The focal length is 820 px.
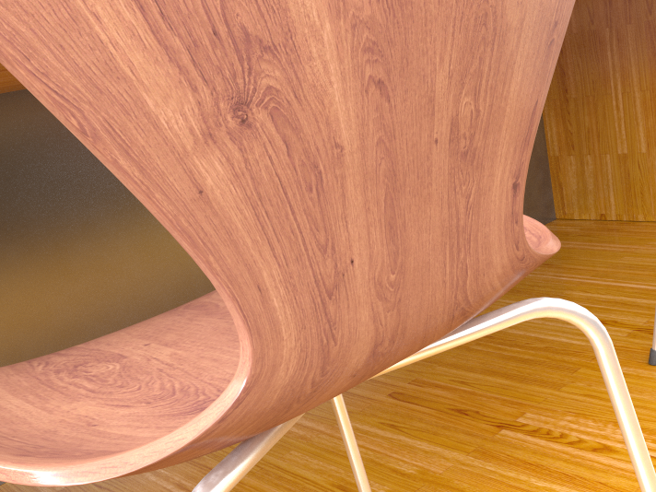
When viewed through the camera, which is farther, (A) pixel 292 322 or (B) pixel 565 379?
(B) pixel 565 379

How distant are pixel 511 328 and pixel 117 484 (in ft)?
2.32

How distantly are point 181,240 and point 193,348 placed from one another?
22 cm

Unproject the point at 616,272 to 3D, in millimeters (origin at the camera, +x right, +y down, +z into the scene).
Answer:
(581, 53, 1615)

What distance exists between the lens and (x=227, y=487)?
1.13 ft

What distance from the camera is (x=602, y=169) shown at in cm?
198

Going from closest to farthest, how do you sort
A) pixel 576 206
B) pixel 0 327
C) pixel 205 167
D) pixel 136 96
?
pixel 136 96 → pixel 205 167 → pixel 0 327 → pixel 576 206

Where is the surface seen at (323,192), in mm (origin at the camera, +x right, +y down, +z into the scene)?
(-2, -22, 330)

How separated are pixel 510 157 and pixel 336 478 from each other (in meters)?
0.73

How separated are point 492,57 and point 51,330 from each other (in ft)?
3.47

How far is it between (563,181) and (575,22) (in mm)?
394

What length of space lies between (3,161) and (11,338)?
0.26 meters

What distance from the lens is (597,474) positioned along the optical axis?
934mm

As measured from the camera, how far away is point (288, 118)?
310mm

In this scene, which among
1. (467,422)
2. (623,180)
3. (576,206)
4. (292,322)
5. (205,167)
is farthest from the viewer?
(576,206)

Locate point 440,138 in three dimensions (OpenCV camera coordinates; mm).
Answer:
(51, -48, 368)

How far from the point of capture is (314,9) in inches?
12.0

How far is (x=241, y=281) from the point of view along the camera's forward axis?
1.03 feet

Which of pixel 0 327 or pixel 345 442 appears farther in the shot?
pixel 0 327

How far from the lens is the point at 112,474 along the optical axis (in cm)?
31

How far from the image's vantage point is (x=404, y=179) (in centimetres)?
36

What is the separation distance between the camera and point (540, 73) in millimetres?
418

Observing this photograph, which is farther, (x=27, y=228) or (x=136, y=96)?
(x=27, y=228)
